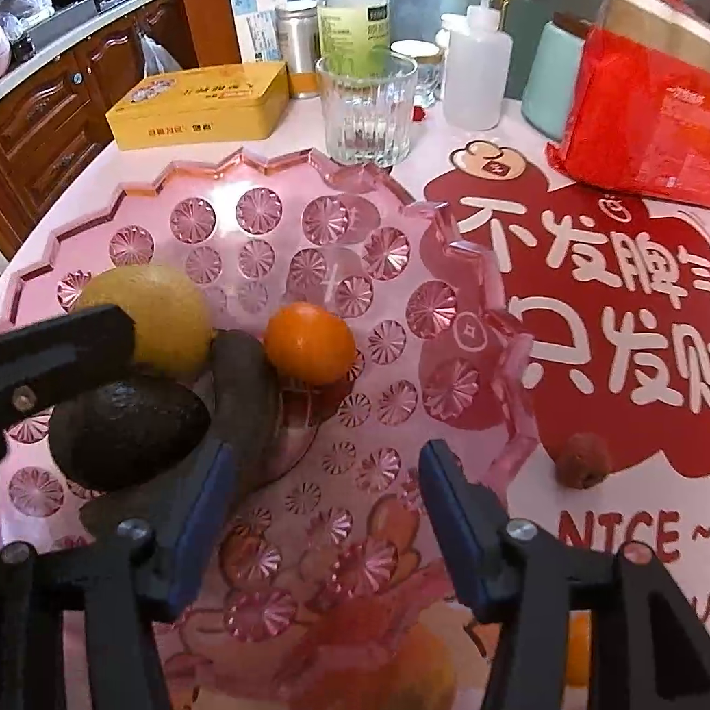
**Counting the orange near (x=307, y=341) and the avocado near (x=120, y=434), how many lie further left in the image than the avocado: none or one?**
none

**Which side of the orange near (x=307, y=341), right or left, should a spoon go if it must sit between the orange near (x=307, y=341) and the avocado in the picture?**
left

